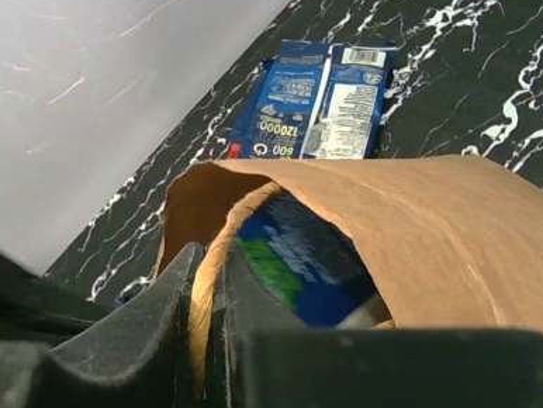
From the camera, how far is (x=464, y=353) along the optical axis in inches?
1.37

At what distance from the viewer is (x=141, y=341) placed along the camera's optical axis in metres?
0.079

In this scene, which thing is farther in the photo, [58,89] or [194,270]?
[58,89]

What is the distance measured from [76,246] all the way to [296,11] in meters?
0.458

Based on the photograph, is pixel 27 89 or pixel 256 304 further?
pixel 27 89

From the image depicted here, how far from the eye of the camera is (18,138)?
2.275 feet

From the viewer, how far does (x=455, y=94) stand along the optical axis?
0.594 meters

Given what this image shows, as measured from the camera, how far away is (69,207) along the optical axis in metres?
0.781

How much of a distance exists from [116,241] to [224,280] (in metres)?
0.651

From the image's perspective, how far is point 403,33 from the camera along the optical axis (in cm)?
67.4

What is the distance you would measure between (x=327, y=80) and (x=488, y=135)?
187mm

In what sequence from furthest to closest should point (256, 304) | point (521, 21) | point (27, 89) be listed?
point (27, 89)
point (521, 21)
point (256, 304)

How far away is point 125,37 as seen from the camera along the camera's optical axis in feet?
2.345

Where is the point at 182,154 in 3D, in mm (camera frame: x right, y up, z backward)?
(-123, 68, -753)

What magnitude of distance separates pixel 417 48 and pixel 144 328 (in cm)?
63.0

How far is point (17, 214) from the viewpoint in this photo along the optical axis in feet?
2.435

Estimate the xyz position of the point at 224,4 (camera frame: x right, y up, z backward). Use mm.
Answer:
(-67, 283, -778)

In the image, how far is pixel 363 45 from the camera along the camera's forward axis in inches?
27.38

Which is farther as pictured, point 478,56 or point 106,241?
point 106,241

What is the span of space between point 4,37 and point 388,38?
1.510 ft

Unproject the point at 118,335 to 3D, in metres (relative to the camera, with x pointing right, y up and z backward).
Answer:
(-0.023, -0.020, -0.082)

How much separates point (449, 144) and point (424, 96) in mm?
75

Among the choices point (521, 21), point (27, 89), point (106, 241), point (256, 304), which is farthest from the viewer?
point (106, 241)
